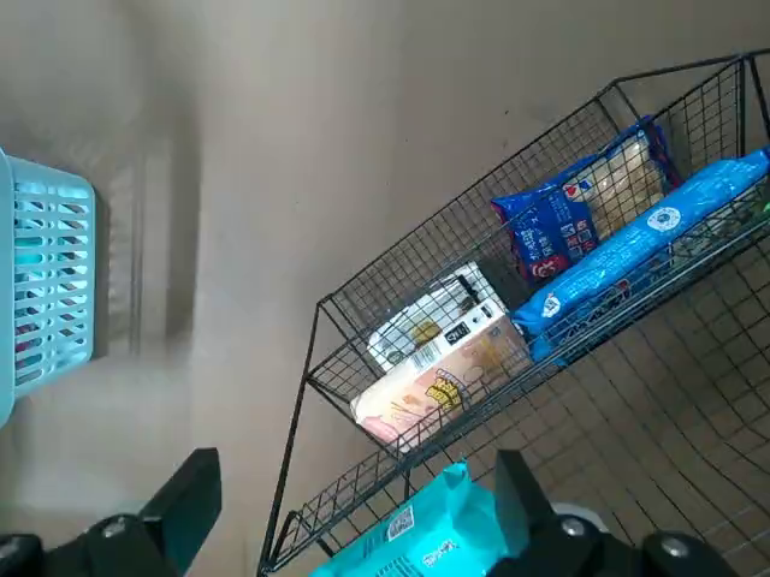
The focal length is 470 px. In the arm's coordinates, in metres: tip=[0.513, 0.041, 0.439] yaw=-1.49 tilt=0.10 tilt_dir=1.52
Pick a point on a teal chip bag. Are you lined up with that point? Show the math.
Teal chip bag: at (445, 531)
Spot straight below the gripper: (413, 301)
Gap right in the image ≈ 0.029 m
Gap up in the image ≈ -0.060 m
Image right, in the arm's axes = (cos(yaw), sin(yaw)) = (cos(-1.49), sin(-1.49)) = (0.081, -0.997)
Image up, in the arm's axes = (-sin(yaw), cos(yaw)) = (0.997, 0.081)
Move = gap right × image right + gap up × image up = 0.029 × (0.081, -0.997) + (-0.060) × (0.997, 0.081) = (-0.057, -0.034) m
Goal = tip + move = (0.513, 0.041) + (-0.057, -0.034) = (0.456, 0.007) m
Length of the move = √((-0.057)² + (-0.034)²) = 0.066 m
Lined up (within 0.02 m)? 0.066 ≥ 0.02, so no
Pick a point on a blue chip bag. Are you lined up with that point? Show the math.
Blue chip bag: at (723, 180)
Spot straight below the gripper: (413, 301)
Gap right in the image ≈ 0.241 m
Gap up in the image ≈ 0.115 m
Image right, in the arm's axes = (cos(yaw), sin(yaw)) = (cos(-1.49), sin(-1.49)) = (0.081, -0.997)
Image up, in the arm's axes = (-sin(yaw), cos(yaw)) = (0.997, 0.081)
Move = gap right × image right + gap up × image up = 0.241 × (0.081, -0.997) + 0.115 × (0.997, 0.081) = (0.134, -0.231) m
Goal = tip + move = (0.513, 0.041) + (0.134, -0.231) = (0.647, -0.190) m
Length of the move = √(0.134² + (-0.231)²) = 0.267 m
Lined up (within 0.02 m)? 0.267 ≥ 0.02, so no
